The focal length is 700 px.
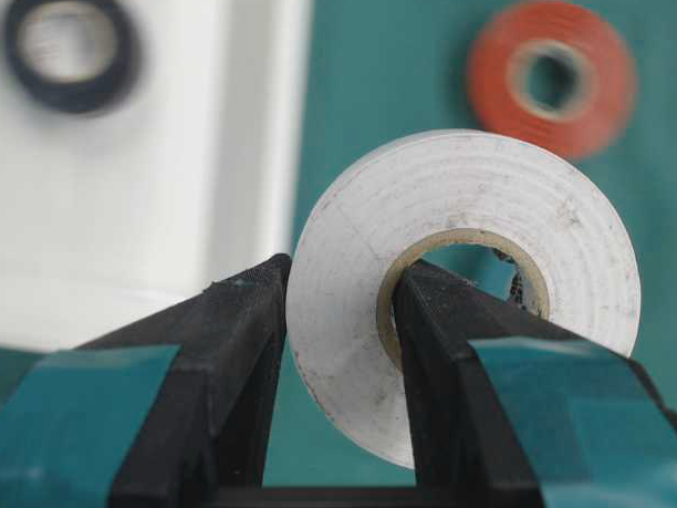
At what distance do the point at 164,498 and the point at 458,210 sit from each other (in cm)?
8.4

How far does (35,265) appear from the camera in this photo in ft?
1.143

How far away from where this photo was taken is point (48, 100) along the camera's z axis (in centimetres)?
32.5

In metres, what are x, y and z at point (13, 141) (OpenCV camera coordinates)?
(-0.160, -0.056, 0.343)

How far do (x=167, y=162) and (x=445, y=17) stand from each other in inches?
6.08

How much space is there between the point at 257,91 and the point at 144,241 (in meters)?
0.093

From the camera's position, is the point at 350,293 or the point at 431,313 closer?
the point at 431,313

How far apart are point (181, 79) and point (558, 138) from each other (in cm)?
18.4

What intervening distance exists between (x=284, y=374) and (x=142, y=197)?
0.114 m

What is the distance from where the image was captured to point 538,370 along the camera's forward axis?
84 millimetres

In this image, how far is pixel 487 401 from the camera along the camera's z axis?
81mm

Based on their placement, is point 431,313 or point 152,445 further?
point 431,313

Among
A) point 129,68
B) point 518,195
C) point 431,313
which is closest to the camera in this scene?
point 431,313

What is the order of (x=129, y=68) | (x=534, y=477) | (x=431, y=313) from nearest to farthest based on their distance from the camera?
(x=534, y=477), (x=431, y=313), (x=129, y=68)

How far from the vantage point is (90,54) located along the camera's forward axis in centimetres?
33.5

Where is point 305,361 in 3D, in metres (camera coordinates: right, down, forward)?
(-0.007, 0.022, 0.143)

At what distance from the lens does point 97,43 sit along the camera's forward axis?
33.2cm

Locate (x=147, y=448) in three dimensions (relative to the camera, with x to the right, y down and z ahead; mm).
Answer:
(-20, 20, 74)

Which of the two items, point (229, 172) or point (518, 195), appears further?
point (229, 172)

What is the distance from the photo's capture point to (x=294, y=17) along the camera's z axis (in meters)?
0.305

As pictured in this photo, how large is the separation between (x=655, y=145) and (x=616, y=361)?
0.305 metres

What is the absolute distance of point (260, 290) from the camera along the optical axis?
12.7cm

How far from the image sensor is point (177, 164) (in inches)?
13.66
